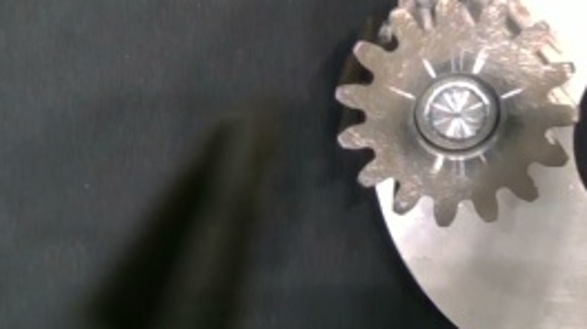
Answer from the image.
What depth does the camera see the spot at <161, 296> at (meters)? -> about 0.088 m
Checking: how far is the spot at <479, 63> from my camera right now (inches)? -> about 4.9 in
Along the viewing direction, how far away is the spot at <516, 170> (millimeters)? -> about 129 mm
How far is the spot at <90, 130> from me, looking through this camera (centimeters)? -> about 17.0 cm
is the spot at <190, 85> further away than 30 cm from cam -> no
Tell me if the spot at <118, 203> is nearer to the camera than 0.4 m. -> yes
